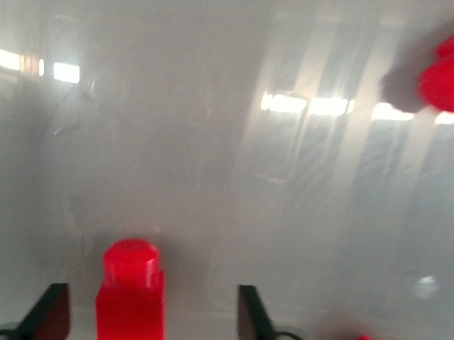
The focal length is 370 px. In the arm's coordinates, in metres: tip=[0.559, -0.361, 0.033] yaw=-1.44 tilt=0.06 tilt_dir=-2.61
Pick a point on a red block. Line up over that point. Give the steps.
Red block: at (130, 318)
Going straight down, the gripper lands at: (152, 314)
Offset right in the picture ≈ -0.010 m
Offset up in the picture ≈ -0.001 m
Picture right, in the arm's axes = (cos(yaw), sin(yaw)) = (cos(-1.44), sin(-1.44)) = (0.130, -0.991)
Picture up, in the arm's axes = (-sin(yaw), cos(yaw)) = (0.991, 0.130)
Move = offset right × picture right + offset up × picture up = -0.010 × (0.130, -0.991) + (-0.001) × (0.991, 0.130) = (-0.002, 0.010) m
Target = tip + move = (0.559, -0.361) + (-0.002, 0.010) = (0.557, -0.351) m
Length of the move = √((-0.002)² + 0.010²) = 0.010 m
Lined up to begin with (within 0.02 m)? 0.010 < 0.02, so yes
